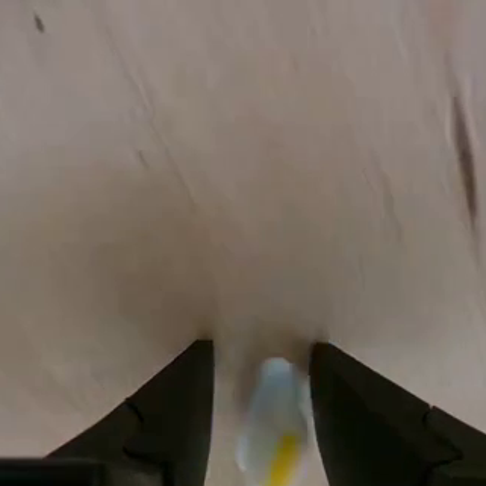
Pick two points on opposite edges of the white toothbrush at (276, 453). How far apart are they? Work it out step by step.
Real span ≈ 1.6 cm
Opposite edges: (239, 446), (301, 459)
Span in the image = √((301 - 239)² + (459 - 446)²) = 63 px
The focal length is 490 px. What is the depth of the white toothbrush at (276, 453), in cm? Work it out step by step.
Distance from the camera = focal length · real span / span in the image = 490 · 1.6 / 63 = 12.4 cm
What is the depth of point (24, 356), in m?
0.108
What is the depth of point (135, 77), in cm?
8.6
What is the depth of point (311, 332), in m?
0.106
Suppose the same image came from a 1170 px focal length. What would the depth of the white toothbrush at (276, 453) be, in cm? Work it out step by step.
Distance from the camera = focal length · real span / span in the image = 1170 · 1.6 / 63 = 29.7 cm
